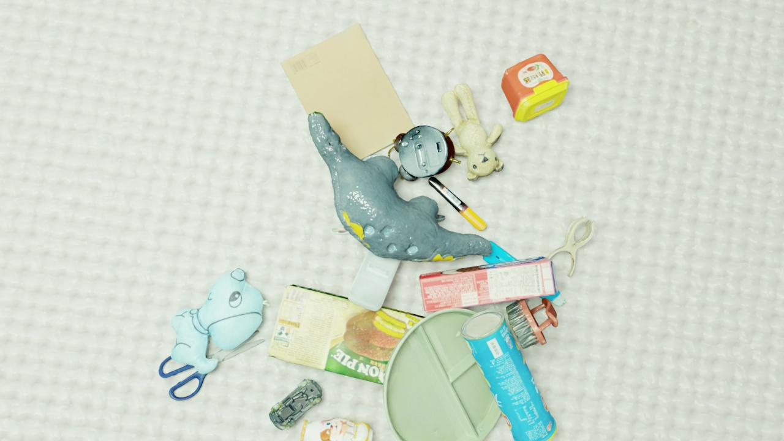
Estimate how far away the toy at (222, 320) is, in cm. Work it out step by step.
Opposite edges: (174, 360), (256, 288)
True span across the view: about 17.1 cm
Apparent span = sqrt((256 - 174)^2 + (360 - 288)^2) = 109 px
Focal length: about 560 px
Distance = focal length * true span / apparent span = 560 * 17.1 / 109 = 87.9 cm
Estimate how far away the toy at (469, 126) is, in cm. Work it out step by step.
Opposite edges: (463, 83), (487, 175)
True span across the view: about 15.5 cm
Apparent span = sqrt((487 - 463)^2 + (175 - 83)^2) = 95 px
Distance = focal length * true span / apparent span = 560 * 15.5 / 95 = 91.4 cm
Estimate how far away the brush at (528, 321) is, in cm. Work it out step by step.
Opposite edges: (508, 323), (557, 323)
True span across the view: about 7.4 cm
Apparent span = 557 - 508 = 49 px
Distance = focal length * true span / apparent span = 560 * 7.4 / 49 = 84.6 cm
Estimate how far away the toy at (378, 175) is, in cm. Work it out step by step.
Opposite edges: (313, 113), (483, 255)
True span across the view: about 34.1 cm
Apparent span = sqrt((483 - 313)^2 + (255 - 113)^2) = 222 px
Distance = focal length * true span / apparent span = 560 * 34.1 / 222 = 86.0 cm
